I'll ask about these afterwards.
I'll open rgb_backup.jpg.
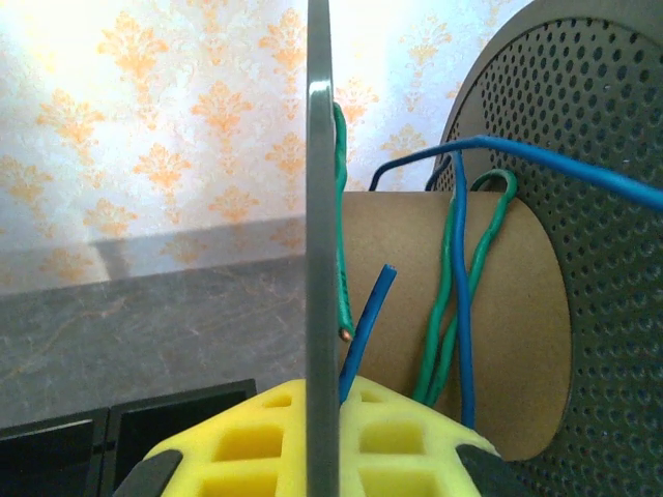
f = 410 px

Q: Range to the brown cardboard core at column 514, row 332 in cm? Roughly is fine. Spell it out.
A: thirteen centimetres
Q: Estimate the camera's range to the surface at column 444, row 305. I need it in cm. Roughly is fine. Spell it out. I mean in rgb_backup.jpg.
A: thirteen centimetres
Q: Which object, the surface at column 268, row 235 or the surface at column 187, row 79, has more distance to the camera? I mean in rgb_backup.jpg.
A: the surface at column 268, row 235
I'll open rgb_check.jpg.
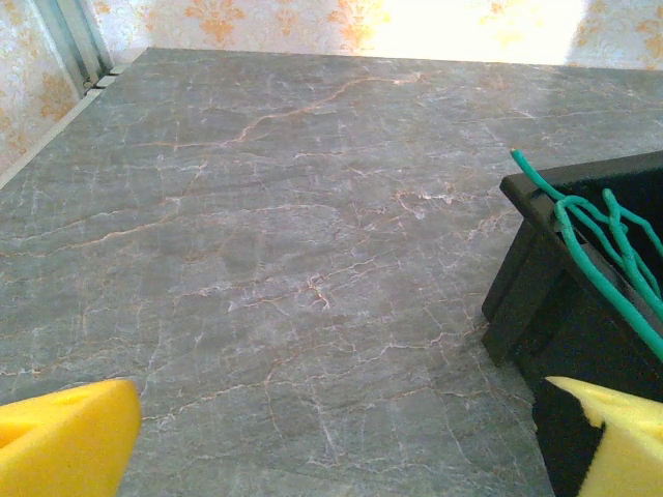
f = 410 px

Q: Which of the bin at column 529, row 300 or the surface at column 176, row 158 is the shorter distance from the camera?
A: the bin at column 529, row 300
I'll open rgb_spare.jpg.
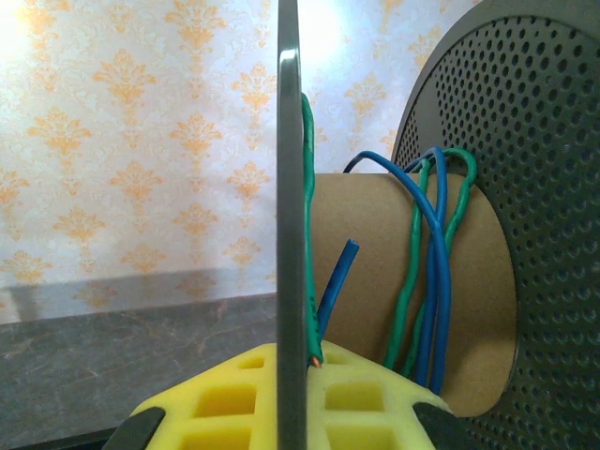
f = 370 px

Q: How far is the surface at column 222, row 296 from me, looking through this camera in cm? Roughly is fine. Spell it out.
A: sixty-one centimetres
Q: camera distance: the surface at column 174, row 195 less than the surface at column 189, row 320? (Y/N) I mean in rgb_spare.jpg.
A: Y
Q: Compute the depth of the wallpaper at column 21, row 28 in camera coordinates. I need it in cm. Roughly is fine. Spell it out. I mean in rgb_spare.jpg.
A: thirty-four centimetres
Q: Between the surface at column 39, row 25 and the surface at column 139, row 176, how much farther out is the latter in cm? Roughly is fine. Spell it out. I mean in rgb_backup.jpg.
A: eleven centimetres
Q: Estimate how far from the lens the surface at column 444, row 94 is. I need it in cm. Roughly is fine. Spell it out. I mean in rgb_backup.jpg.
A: forty-seven centimetres
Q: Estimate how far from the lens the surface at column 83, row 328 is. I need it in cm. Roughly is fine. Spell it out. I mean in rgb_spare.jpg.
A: fifty-three centimetres
